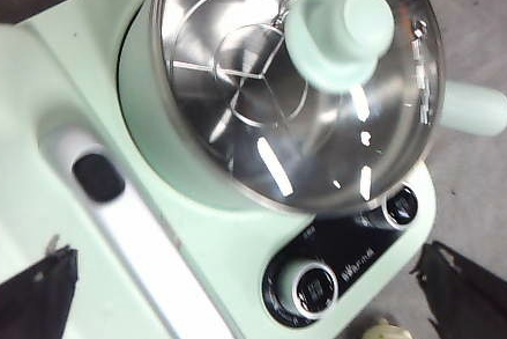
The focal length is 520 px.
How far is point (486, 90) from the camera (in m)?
0.335
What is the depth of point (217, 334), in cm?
23.3
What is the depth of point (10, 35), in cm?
25.2
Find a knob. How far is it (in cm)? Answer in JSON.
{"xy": [307, 284], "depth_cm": 31.1}
